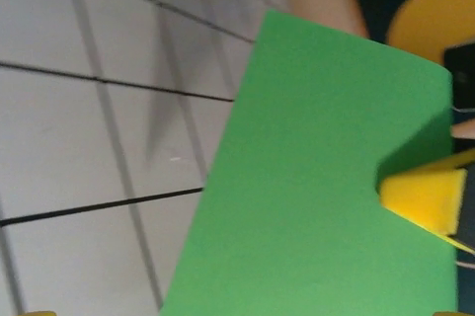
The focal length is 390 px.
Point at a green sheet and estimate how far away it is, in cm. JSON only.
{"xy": [303, 279], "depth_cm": 20.6}
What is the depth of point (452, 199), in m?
0.19
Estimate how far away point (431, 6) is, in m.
0.68
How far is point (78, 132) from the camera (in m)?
0.28
